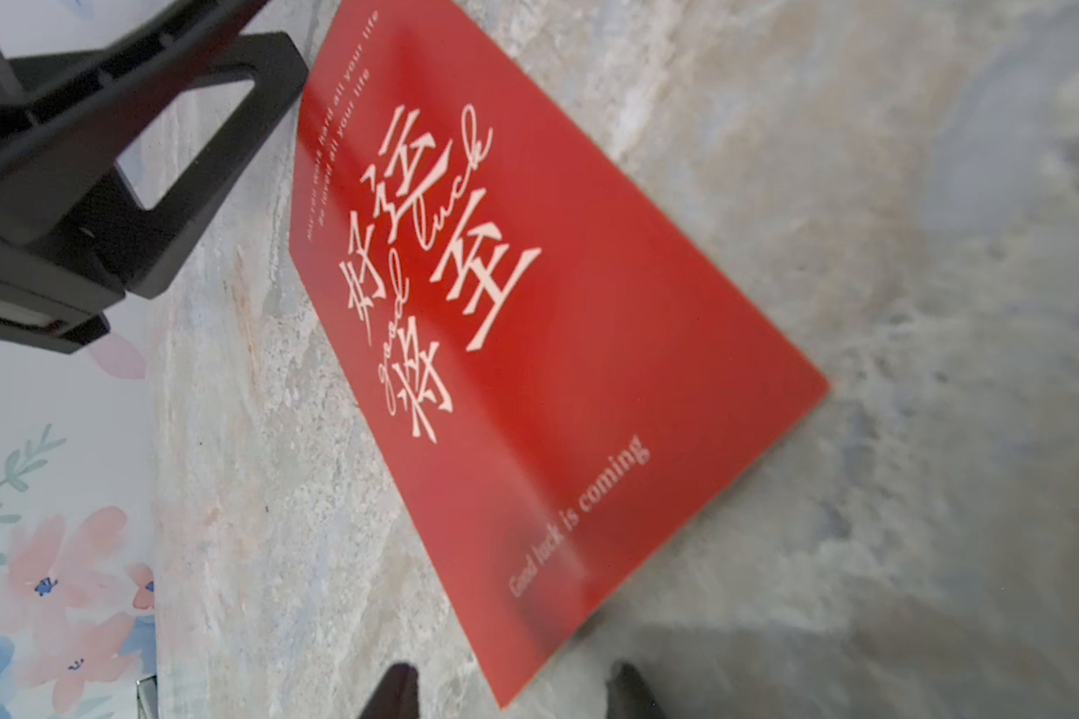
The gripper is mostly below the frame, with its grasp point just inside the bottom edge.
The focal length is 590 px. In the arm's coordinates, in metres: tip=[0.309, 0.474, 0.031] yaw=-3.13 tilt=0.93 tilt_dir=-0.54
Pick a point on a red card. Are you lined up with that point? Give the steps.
Red card: at (573, 380)
Going straight down, the gripper lands at: (585, 665)
Gap right in the image ≈ 0.001 m
Gap up in the image ≈ 0.048 m
Image right, in the arm's axes = (cos(yaw), sin(yaw)) = (cos(-3.13), sin(-3.13)) = (-1.000, -0.012)
Image up, in the arm's axes = (-sin(yaw), cos(yaw)) = (0.012, -1.000)
Move = gap right × image right + gap up × image up = 0.001 × (-1.000, -0.012) + 0.048 × (0.012, -1.000) = (0.000, -0.048) m
Goal = tip + move = (0.309, 0.474) + (0.000, -0.048) = (0.309, 0.426) m
Length of the move = √(0.000² + (-0.048)²) = 0.048 m
Lined up (within 0.02 m)? 0.048 ≥ 0.02, so no
